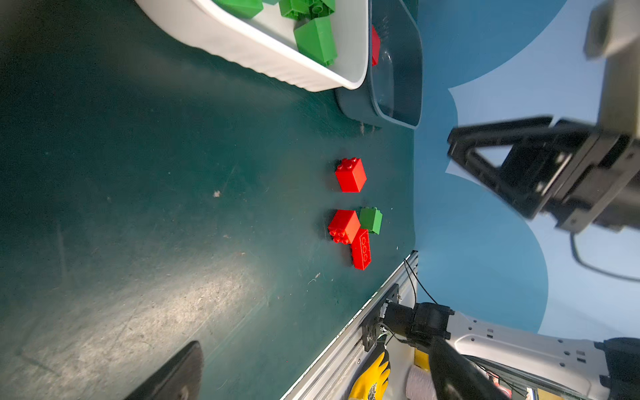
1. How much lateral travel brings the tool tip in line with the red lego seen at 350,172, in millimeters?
right: 56
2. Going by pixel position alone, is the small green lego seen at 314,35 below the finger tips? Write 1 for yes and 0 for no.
0
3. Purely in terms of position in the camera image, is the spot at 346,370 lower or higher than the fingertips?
lower
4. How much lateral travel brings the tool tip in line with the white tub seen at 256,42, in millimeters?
left: 38
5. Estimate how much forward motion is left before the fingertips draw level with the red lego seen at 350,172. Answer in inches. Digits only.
11
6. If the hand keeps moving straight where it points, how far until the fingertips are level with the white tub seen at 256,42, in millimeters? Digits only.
126
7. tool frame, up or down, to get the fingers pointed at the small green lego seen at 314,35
up
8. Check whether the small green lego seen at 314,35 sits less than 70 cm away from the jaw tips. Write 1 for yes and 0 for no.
1
